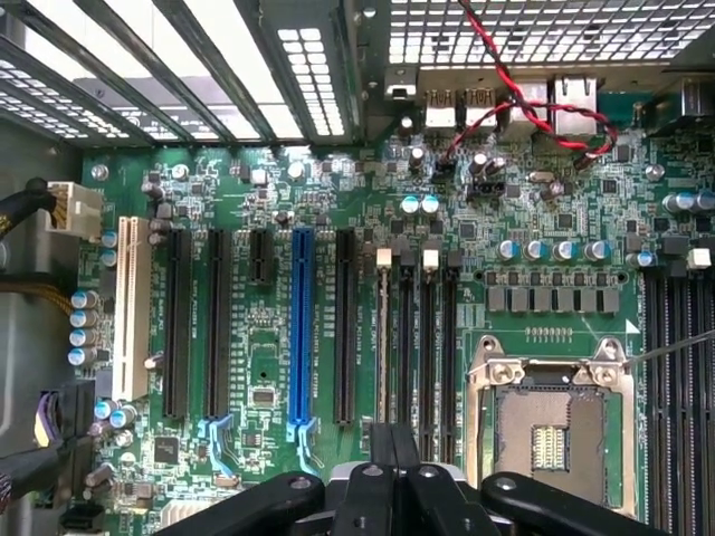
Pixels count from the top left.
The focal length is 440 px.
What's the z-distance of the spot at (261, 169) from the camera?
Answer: 21.8 centimetres
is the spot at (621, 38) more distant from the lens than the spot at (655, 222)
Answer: no
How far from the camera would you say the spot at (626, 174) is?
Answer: 20.7 centimetres
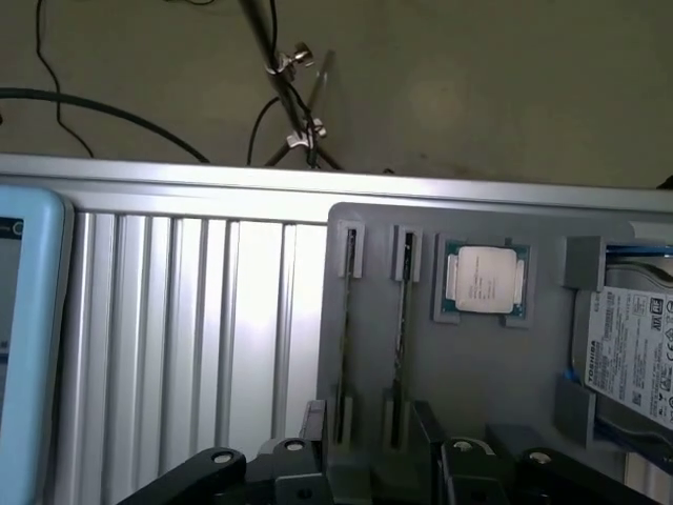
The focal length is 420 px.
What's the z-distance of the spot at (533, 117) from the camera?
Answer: 116.0 centimetres
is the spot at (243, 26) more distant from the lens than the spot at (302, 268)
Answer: yes
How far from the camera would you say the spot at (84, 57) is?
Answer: 117.4 centimetres
